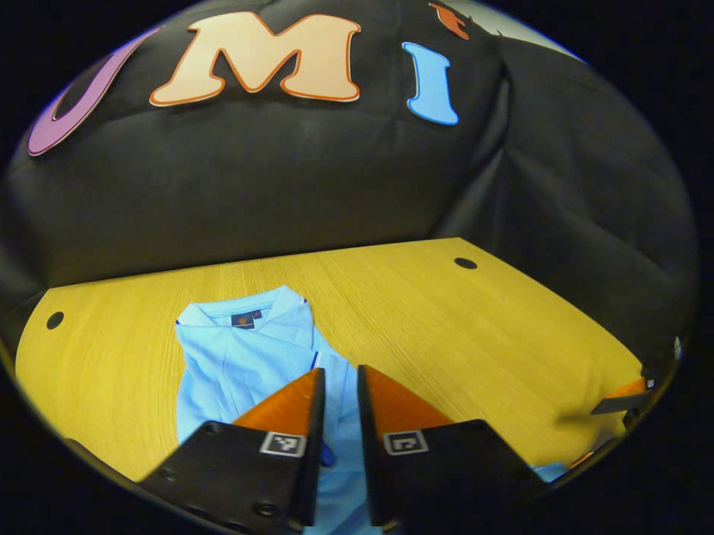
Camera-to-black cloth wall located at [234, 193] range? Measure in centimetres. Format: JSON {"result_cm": 32.4}
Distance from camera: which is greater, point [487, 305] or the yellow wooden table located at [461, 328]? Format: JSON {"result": "point [487, 305]"}
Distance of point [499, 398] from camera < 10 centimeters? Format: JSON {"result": false}
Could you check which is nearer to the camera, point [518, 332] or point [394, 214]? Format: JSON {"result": "point [518, 332]"}
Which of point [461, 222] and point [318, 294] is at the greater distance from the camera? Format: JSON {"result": "point [461, 222]"}
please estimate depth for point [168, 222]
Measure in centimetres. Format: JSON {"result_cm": 29.2}
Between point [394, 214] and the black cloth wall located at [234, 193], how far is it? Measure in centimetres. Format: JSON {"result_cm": 31.2}
